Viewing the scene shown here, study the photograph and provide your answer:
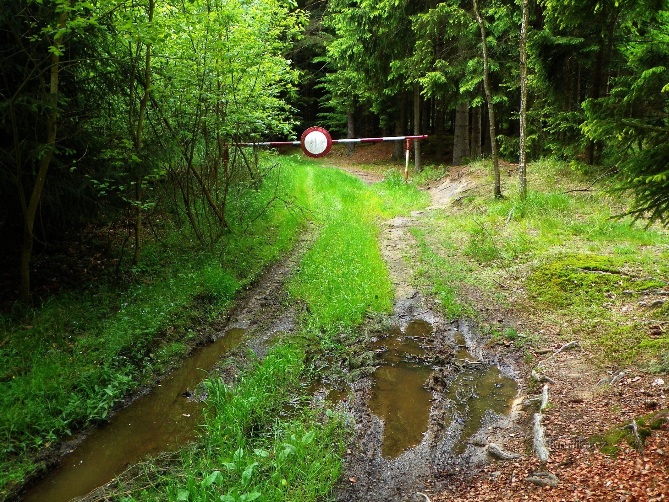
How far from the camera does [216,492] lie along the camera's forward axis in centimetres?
331

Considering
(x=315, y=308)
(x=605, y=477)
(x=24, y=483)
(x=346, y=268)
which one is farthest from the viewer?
(x=346, y=268)

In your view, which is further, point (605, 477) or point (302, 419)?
point (302, 419)

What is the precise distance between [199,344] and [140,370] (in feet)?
3.09

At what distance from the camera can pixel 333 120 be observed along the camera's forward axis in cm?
3219

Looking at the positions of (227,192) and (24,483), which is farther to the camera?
(227,192)

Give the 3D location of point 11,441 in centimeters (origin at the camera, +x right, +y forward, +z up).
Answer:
(-298, 395, -176)

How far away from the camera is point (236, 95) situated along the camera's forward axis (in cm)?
828

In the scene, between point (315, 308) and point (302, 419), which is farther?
point (315, 308)

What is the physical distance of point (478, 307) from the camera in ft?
22.4

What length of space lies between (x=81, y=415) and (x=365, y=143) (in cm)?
2926

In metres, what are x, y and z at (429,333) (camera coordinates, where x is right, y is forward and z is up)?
(1.38, 6.21, -1.20)

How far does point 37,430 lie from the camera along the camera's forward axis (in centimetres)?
418

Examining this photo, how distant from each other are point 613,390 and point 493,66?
1012 centimetres

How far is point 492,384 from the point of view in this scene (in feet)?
16.2

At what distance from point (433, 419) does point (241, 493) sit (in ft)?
6.53

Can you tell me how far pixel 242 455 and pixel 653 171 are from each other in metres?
4.06

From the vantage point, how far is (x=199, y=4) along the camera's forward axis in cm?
603

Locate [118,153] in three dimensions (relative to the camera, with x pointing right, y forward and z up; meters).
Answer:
(-3.26, 6.48, 1.47)

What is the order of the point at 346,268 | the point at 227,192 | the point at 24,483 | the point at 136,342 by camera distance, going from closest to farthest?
the point at 24,483 < the point at 136,342 < the point at 346,268 < the point at 227,192

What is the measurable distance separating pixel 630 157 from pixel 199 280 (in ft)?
20.9

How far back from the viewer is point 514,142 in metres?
15.4

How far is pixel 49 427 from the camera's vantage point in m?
4.24
